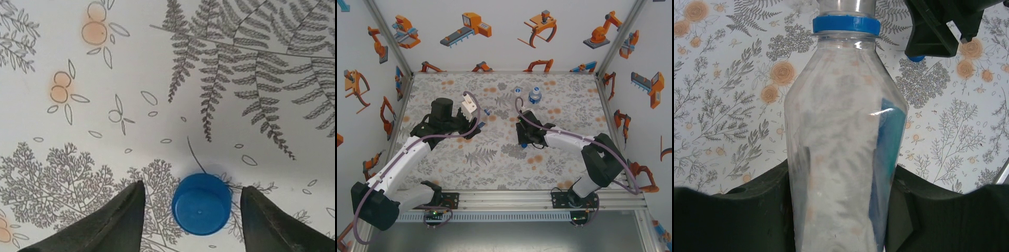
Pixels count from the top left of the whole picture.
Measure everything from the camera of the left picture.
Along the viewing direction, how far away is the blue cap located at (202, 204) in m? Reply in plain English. It's roughly 0.139m from the lens.
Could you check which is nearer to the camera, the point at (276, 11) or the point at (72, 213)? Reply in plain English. Looks like the point at (276, 11).
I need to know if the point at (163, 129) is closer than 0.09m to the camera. nope
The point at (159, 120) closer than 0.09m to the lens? nope
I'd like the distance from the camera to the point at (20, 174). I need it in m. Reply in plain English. Maybe 0.198m.
